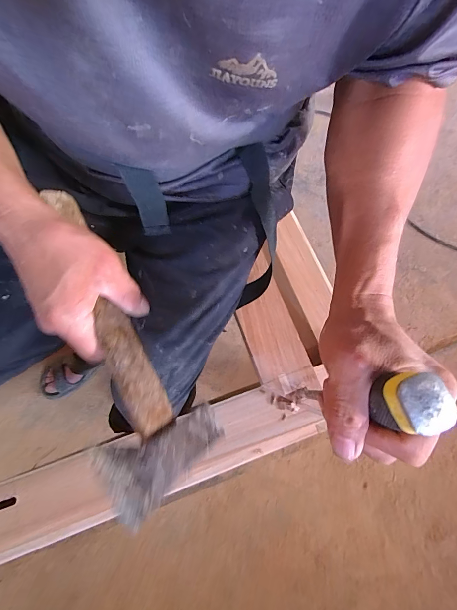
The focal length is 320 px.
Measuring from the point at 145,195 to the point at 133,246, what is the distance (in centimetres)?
7.7

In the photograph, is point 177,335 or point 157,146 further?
point 177,335

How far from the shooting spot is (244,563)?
745 millimetres

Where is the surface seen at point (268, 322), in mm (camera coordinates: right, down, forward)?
(54, 23, 436)

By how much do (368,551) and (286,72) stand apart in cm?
95.7

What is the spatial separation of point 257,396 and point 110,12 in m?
0.41

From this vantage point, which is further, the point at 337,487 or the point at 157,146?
the point at 337,487

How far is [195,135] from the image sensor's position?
27.5 centimetres

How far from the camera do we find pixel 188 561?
743 millimetres

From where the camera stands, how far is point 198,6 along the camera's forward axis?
0.580 feet

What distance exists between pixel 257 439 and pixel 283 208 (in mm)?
302

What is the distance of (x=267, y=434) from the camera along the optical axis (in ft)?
1.39

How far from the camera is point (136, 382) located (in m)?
0.25

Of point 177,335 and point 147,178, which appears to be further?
point 177,335

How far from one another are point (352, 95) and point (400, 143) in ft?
0.21

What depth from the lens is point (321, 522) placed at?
77.2 cm

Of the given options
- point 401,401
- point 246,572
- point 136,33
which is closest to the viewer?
point 401,401

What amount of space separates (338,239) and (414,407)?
0.16 meters

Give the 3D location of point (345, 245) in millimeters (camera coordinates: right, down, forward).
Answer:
(97, -49, 265)

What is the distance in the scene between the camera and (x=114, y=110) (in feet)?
0.78

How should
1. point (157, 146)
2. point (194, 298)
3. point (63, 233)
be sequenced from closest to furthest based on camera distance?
1. point (63, 233)
2. point (157, 146)
3. point (194, 298)

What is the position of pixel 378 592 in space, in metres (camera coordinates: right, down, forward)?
(0.345, 0.659, 0.733)

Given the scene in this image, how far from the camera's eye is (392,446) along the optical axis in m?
0.19
